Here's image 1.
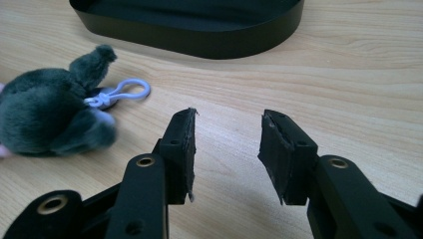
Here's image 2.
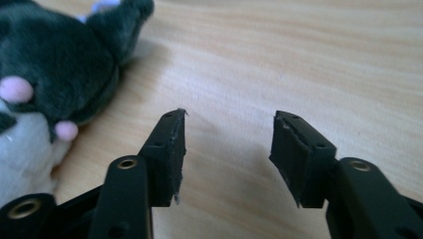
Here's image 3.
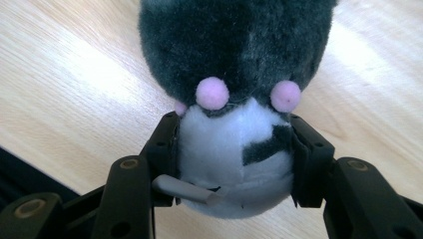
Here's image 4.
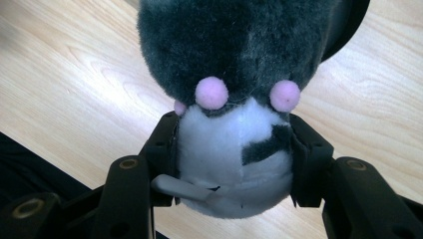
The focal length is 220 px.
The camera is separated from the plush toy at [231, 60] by 67 millimetres.
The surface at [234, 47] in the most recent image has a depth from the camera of 66 millimetres.
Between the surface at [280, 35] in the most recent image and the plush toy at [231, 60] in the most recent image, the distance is 17 millimetres.
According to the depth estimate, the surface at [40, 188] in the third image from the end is 102 millimetres from the camera.
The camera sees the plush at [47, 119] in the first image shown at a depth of 138 millimetres.
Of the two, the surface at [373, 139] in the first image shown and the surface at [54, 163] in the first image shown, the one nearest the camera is the surface at [373, 139] in the first image shown.
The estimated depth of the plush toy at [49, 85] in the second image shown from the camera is 99 millimetres.
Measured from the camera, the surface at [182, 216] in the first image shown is 127 millimetres away.
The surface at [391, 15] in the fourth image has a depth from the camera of 224 millimetres.
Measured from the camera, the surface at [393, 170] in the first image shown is 125 millimetres away.
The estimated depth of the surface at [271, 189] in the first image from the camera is 129 millimetres.
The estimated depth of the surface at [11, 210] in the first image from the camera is 146 millimetres.
